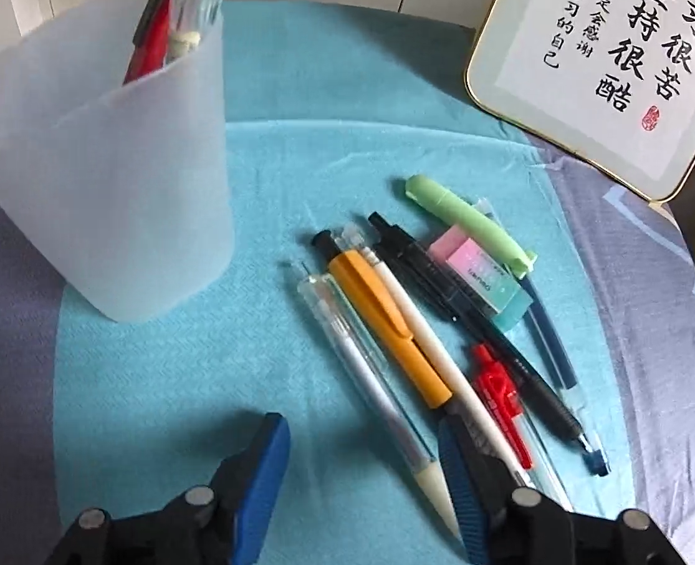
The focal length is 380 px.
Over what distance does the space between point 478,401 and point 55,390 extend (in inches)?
6.46

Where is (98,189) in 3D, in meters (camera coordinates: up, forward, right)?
(0.022, 0.070, -0.055)

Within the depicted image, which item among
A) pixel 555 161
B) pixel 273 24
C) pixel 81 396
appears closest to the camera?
pixel 81 396

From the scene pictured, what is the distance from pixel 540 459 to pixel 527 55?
0.230 m

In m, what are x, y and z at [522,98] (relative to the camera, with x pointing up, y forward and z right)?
(0.123, 0.210, 0.110)

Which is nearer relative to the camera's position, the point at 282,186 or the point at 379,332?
the point at 379,332

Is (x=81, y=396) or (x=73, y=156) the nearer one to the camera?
(x=73, y=156)

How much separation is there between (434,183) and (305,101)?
89 mm

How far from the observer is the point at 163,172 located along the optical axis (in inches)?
3.19

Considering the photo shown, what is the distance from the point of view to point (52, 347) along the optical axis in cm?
11.8

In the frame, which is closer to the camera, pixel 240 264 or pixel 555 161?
pixel 240 264

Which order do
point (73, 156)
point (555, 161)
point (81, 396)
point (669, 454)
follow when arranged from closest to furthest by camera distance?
point (73, 156) → point (81, 396) → point (669, 454) → point (555, 161)

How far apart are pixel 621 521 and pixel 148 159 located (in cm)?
12.8

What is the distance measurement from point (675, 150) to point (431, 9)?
404 mm

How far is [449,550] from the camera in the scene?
110mm

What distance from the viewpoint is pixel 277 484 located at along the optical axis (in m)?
0.101

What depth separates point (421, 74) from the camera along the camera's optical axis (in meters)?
0.230

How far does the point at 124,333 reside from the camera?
0.417ft

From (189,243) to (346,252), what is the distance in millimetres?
59

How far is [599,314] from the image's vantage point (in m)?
0.169

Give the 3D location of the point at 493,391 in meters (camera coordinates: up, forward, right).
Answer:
(-0.041, 0.133, 0.055)

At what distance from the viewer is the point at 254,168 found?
169 millimetres

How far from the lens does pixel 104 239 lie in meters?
0.086
